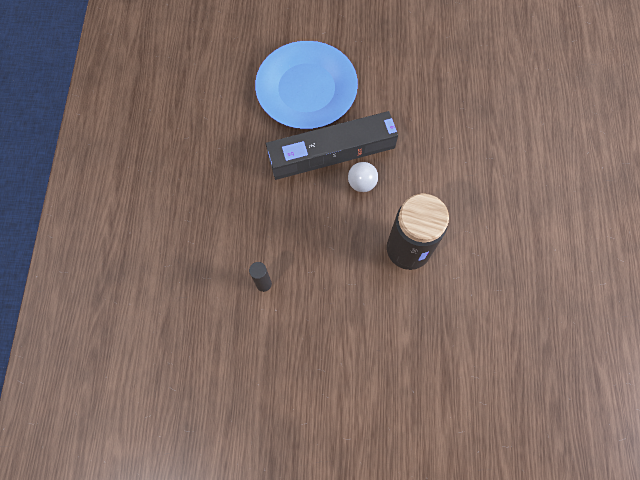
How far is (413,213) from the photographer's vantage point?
64.3 centimetres

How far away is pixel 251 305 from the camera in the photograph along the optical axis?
0.74 metres

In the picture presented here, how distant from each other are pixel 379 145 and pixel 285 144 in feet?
0.45

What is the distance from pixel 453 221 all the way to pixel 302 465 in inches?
15.17

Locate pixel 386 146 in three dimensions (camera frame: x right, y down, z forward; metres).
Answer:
(0.097, -0.137, 0.802)

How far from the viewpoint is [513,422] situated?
2.273 feet

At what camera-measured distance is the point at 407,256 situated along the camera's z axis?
69.9 centimetres

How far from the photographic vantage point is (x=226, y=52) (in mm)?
874

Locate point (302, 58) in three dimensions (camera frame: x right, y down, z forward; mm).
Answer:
(-27, -285, 860)

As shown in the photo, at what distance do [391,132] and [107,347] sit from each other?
487 mm

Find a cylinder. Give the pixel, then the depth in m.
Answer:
[260,276], 0.681 m

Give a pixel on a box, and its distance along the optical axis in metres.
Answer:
(332, 145), 0.774 metres

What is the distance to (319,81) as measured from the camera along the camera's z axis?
0.85 m

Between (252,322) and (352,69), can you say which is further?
(352,69)

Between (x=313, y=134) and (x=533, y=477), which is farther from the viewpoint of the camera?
(x=313, y=134)

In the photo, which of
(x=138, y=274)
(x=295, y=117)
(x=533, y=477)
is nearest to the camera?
(x=533, y=477)

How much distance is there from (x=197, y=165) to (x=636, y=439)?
69.2 centimetres

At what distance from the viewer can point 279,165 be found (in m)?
0.77

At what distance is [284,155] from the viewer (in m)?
0.77
